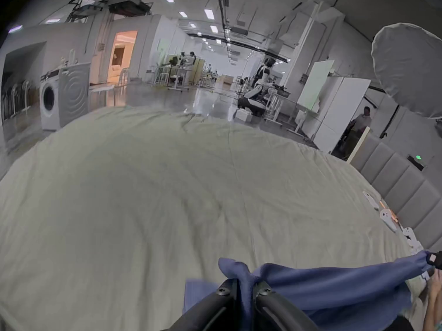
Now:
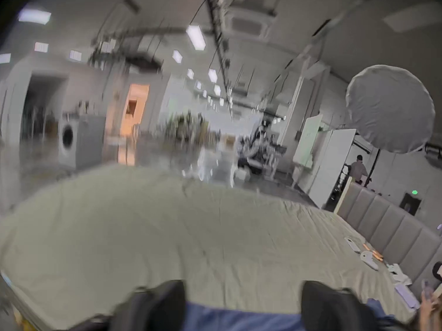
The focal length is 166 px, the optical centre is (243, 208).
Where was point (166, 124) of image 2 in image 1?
[157, 66]
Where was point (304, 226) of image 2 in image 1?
[324, 173]
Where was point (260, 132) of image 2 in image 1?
[263, 71]
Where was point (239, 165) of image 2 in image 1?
[239, 106]
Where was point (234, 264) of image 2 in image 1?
[261, 221]
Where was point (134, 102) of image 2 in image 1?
[121, 49]
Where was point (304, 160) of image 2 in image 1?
[311, 104]
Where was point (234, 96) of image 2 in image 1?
[232, 36]
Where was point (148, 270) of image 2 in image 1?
[144, 242]
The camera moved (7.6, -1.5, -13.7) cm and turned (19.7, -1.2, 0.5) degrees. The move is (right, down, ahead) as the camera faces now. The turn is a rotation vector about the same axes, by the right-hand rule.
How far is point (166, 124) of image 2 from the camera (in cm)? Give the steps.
Same point in image 1: (157, 66)
Lens distortion: too large to triangulate
Estimated depth ~ 580.5 cm
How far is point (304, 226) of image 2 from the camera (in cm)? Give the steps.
Same point in image 1: (324, 173)
Lens distortion: too large to triangulate
Estimated depth ~ 92.7 cm
